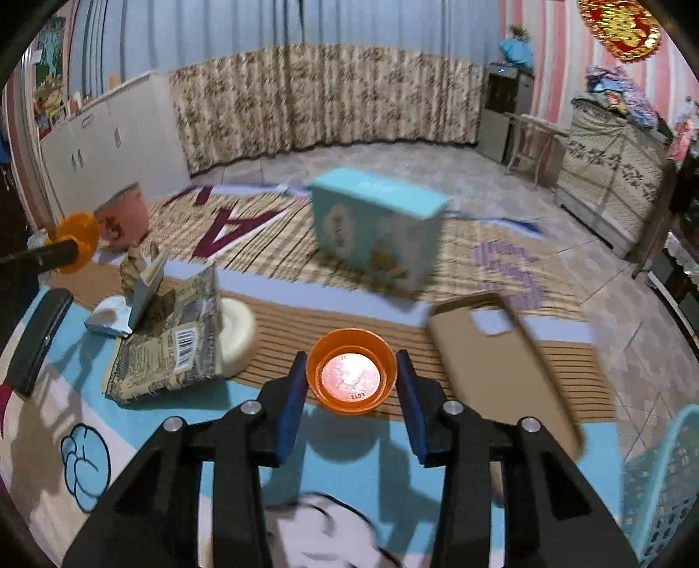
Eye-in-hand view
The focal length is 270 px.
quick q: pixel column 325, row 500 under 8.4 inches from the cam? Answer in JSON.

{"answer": true}

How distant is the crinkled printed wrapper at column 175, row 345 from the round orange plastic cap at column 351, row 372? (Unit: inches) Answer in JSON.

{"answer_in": 4.8}

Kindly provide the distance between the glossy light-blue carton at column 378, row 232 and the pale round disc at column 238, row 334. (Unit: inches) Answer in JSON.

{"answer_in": 4.8}

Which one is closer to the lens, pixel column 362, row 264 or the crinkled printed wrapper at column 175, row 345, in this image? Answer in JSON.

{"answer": "crinkled printed wrapper at column 175, row 345"}

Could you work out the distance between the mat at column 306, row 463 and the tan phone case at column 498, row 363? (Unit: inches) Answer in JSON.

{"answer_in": 5.3}

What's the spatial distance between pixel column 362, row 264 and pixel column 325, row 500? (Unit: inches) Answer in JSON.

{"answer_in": 7.0}

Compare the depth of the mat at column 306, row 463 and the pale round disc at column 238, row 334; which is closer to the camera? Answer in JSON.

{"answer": "mat"}

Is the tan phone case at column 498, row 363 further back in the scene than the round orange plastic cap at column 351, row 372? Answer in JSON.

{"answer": true}

